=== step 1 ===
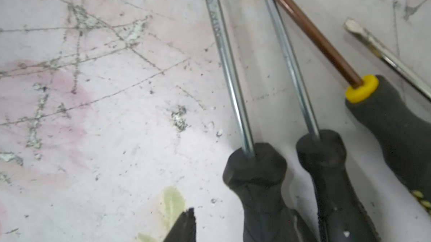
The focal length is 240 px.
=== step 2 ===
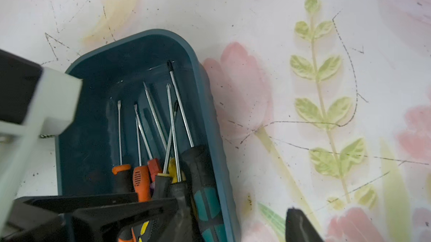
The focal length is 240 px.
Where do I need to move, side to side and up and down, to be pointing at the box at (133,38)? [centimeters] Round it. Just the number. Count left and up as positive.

11, 2

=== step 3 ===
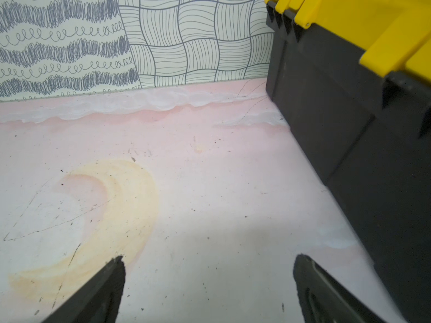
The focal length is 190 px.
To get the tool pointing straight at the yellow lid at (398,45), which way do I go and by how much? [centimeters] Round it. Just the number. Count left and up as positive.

-10, 10

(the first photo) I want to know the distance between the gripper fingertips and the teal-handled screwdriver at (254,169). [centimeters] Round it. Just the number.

2

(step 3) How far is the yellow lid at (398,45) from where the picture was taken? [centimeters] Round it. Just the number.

10

